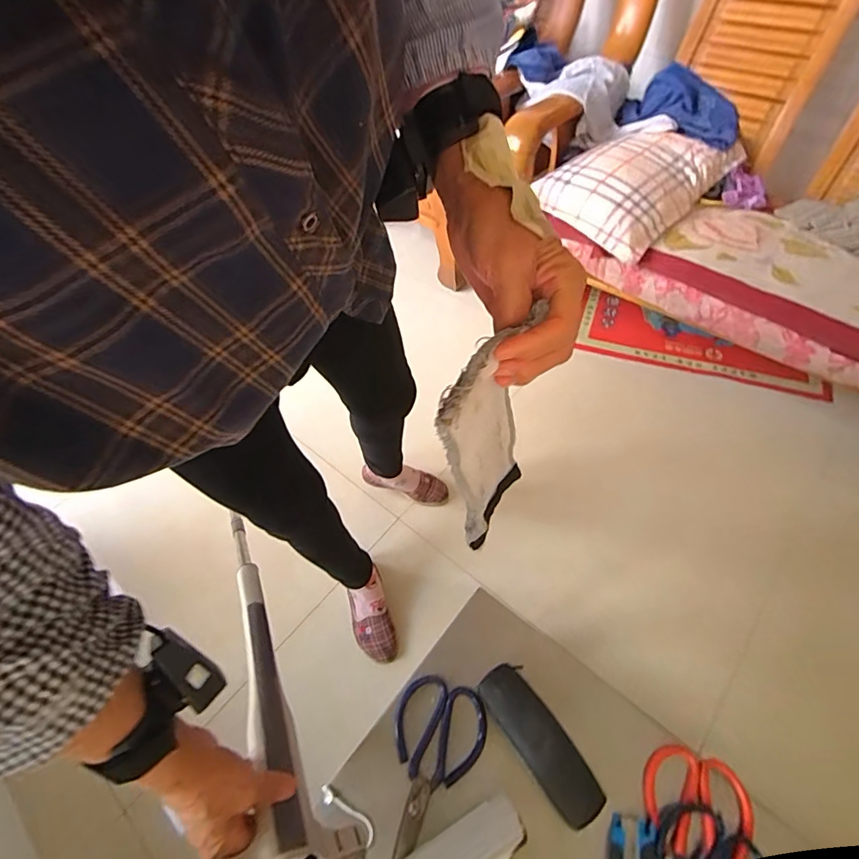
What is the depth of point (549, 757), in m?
0.492
